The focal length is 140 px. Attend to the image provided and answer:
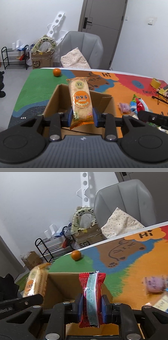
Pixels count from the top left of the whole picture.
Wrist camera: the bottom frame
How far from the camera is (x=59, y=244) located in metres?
2.375

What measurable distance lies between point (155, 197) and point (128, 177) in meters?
0.474

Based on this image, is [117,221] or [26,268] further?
[26,268]

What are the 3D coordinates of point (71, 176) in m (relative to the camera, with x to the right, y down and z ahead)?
(-0.190, -1.121, 1.712)

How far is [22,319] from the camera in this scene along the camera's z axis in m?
0.076

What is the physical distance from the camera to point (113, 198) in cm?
100.8

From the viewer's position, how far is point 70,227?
1.832 meters

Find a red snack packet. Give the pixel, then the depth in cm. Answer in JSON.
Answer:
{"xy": [91, 295], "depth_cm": 11.9}

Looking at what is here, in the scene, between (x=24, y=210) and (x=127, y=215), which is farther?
(x=24, y=210)

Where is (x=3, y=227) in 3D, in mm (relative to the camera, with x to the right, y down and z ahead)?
(-1653, -608, 2470)

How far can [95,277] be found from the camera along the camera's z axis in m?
0.134

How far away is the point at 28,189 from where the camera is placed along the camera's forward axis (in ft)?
6.355

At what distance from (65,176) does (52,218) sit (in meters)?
0.720

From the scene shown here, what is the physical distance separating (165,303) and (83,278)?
0.578 feet

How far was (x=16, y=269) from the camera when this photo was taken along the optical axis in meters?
2.799

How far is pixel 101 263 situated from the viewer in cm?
46.7

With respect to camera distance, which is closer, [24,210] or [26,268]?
[24,210]

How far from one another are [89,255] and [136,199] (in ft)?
2.208
